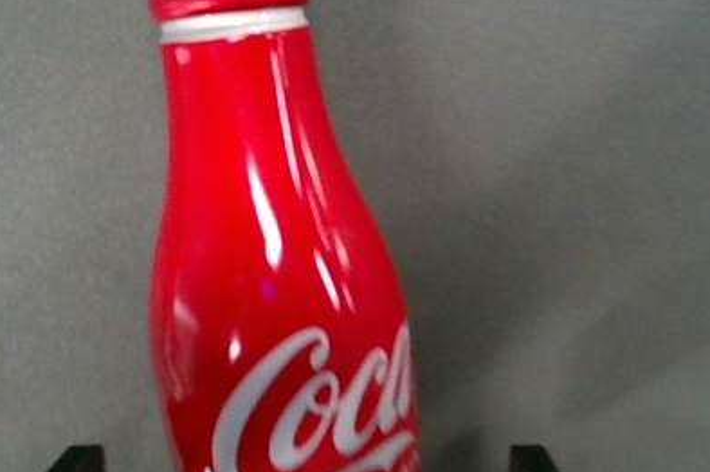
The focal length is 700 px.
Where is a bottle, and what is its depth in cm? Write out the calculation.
Position in the image: (282, 344)
Opposite edges: (151, 293), (393, 269)
Span in pixels = √((393 − 151)² + (293 − 269)²) = 243 px
Actual span ≈ 4.4 cm
Distance = focal length × actual span ÷ span in pixels = 700 × 4.4 ÷ 243 = 12.7 cm
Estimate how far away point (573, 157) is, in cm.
15.1
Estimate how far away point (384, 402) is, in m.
0.125
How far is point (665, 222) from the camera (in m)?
0.155
